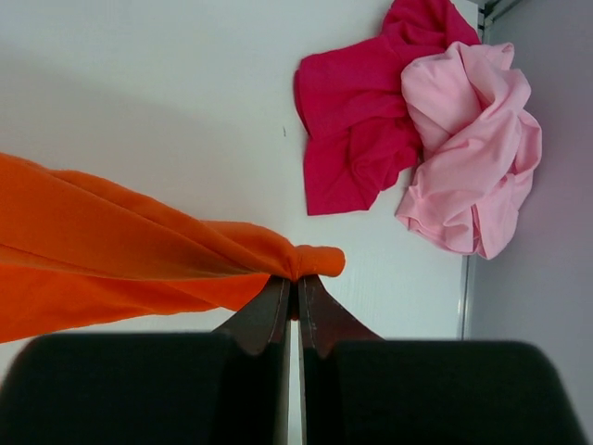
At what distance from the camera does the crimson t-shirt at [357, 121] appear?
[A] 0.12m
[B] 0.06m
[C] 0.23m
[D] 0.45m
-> D
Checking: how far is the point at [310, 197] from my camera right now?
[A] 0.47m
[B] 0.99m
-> A
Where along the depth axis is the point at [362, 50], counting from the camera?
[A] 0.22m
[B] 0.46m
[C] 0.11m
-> B
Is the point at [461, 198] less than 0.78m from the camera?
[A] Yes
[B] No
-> A
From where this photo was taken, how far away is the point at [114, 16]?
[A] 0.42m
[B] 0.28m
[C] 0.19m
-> A
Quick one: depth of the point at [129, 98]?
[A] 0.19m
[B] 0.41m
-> B
